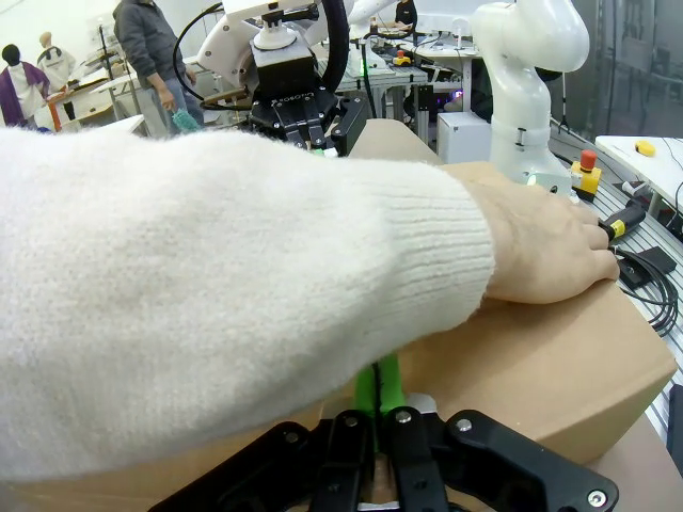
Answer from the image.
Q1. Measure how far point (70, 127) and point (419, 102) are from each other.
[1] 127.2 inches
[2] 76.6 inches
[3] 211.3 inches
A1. 1

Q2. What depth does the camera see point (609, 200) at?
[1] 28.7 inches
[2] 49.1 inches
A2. 1

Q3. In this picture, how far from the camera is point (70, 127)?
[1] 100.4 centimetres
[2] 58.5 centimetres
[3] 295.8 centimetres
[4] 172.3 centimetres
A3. 3

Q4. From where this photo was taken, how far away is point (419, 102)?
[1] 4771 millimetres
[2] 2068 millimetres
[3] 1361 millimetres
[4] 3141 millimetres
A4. 2

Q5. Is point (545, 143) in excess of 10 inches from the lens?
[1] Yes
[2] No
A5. 1

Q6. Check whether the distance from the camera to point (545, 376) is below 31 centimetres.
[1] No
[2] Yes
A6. 2

